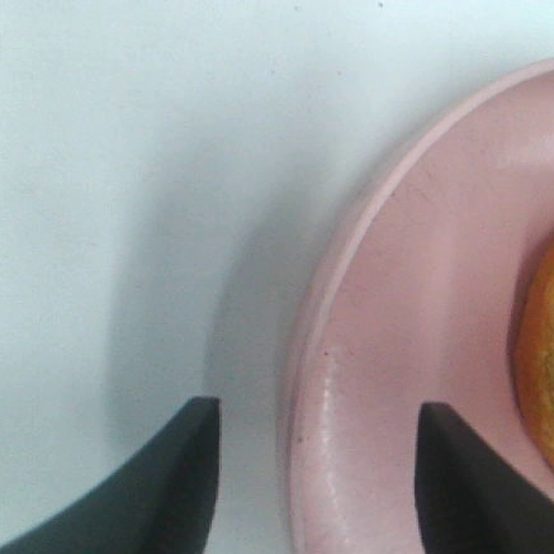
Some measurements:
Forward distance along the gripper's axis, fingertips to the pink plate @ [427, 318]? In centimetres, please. 6.0 centimetres.
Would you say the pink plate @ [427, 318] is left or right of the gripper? For the pink plate @ [427, 318], it's right.
